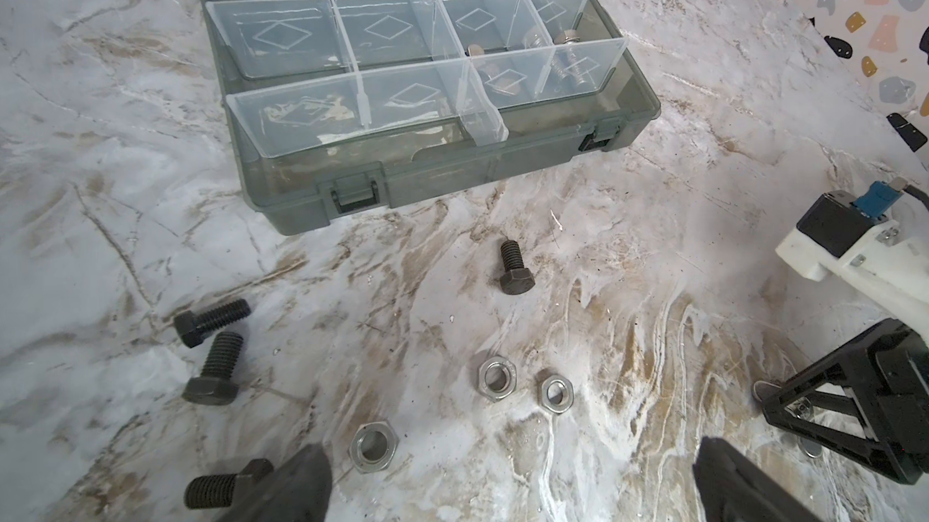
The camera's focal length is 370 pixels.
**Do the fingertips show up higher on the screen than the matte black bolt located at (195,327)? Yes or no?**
no

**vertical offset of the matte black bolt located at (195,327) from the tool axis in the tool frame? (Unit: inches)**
down: 1.4 in

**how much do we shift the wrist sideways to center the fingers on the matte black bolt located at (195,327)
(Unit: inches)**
left: 6.7 in

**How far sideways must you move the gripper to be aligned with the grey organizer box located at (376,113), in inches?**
left: 3.9 in

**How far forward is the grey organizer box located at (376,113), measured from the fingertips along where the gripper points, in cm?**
21.7 cm

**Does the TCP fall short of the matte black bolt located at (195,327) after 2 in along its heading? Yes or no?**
yes

